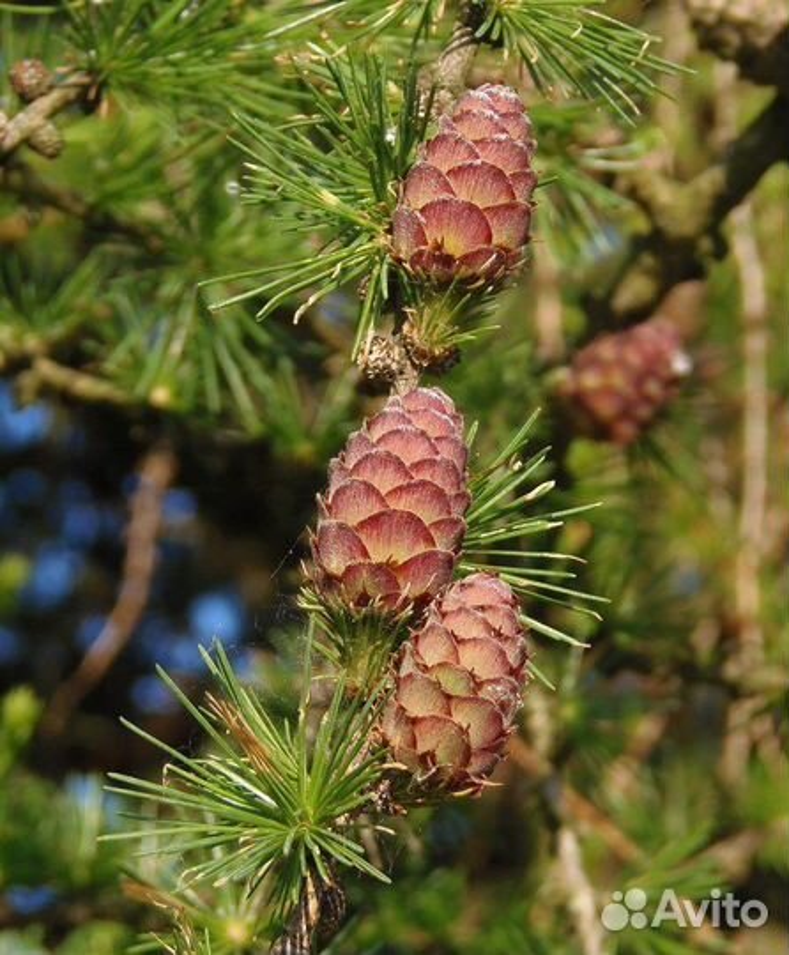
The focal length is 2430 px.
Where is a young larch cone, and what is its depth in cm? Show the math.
Location: (395, 506)
Opposite edges: (361, 609), (434, 389)
Apparent size = √((434 - 361)² + (609 - 389)²) = 232 px
Physical size ≈ 2.9 cm
Depth = focal length × physical size / apparent size = 2430 × 2.9 / 232 = 30.4 cm
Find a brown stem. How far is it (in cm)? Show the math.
Location: (130, 589)
Opposite edges: (55, 734), (172, 455)
Apparent size = √((172 - 55)² + (734 - 455)²) = 303 px
Physical size ≈ 6.3 cm
Depth = focal length × physical size / apparent size = 2430 × 6.3 / 303 = 50.5 cm
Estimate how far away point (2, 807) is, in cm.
43.0
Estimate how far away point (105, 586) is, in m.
0.54
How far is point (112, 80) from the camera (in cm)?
37.5
